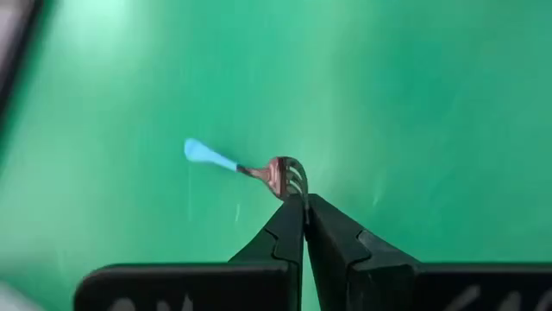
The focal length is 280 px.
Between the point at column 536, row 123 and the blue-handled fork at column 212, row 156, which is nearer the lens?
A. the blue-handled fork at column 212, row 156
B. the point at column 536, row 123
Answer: B
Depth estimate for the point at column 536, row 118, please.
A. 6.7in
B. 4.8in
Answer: A
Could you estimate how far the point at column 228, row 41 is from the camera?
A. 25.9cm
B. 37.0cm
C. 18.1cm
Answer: A
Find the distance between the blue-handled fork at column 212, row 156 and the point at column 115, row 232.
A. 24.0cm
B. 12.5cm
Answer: B
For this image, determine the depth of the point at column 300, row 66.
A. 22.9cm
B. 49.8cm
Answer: A
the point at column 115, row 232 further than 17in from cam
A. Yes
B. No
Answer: B
